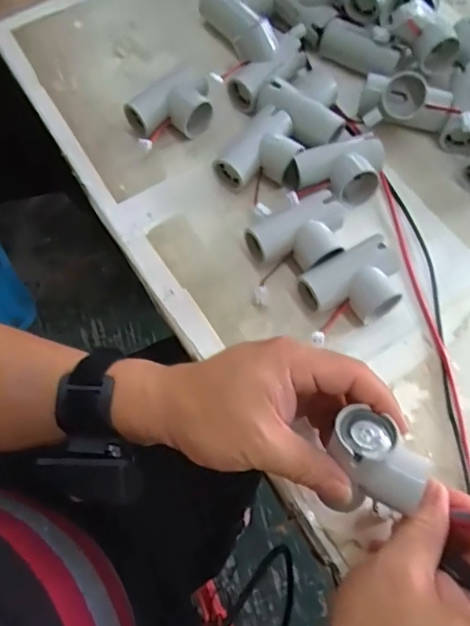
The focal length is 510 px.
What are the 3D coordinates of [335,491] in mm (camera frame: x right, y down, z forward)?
(56, 100, 284)

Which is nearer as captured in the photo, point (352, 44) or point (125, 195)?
point (125, 195)

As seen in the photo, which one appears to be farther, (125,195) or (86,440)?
(125,195)

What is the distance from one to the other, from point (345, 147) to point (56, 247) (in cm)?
102.8

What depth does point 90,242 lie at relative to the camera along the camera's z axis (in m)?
1.27

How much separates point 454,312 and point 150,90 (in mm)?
317

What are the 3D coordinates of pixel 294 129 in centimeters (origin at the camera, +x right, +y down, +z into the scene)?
(5.2, -16.1, 45.3)

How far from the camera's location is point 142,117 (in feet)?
1.49

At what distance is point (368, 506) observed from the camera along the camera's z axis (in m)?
0.34

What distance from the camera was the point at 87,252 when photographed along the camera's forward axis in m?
1.27

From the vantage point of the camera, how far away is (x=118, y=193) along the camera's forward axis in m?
0.44

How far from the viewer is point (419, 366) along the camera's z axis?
1.269 ft

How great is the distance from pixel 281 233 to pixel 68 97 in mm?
252

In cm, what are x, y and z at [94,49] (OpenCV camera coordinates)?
(-14.3, -26.7, 51.8)

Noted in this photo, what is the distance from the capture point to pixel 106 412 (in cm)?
30.5

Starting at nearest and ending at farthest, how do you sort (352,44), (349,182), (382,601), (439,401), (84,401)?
(382,601)
(84,401)
(439,401)
(349,182)
(352,44)

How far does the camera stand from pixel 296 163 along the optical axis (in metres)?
0.42

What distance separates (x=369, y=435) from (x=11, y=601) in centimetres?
20.8

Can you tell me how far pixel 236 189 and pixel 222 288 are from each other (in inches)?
3.63

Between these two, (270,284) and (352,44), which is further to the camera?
(352,44)

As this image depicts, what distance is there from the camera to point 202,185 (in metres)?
0.44

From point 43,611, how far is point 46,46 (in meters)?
0.54

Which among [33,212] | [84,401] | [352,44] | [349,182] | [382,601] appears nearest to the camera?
[382,601]
